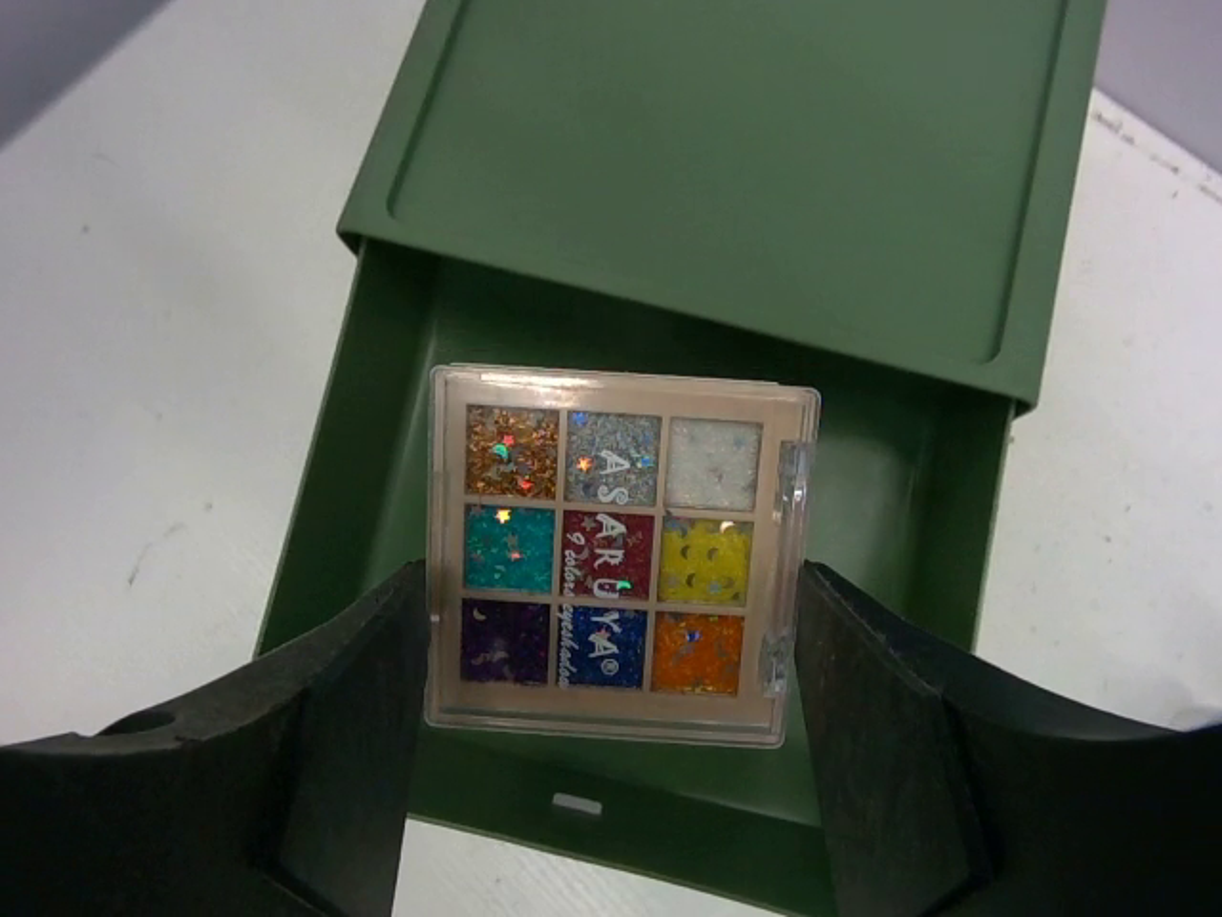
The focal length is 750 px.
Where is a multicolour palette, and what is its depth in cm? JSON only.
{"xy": [617, 514], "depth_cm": 13.7}
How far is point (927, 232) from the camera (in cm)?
19.1
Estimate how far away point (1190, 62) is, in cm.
40.0
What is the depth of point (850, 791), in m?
0.101
